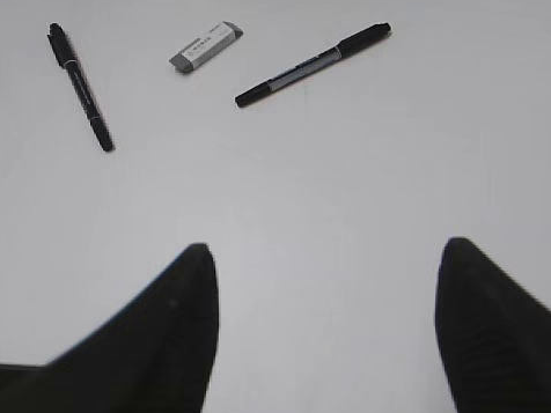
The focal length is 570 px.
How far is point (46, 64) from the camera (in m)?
0.457
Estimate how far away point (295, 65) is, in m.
0.447
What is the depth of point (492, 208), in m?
0.374
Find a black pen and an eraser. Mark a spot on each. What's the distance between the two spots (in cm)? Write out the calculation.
Black pen: pixel (376, 31), depth ≈ 45.2 cm
Eraser: pixel (205, 48), depth ≈ 44.7 cm
Offset in the image plane ≈ 13.6 cm
Depth offset = 45.2 - 44.7 = 0.5 cm
Straight-line distance = √(offset in the image plane² + depth offset²) = √(13.6² + 0.5²) = 13.6 cm
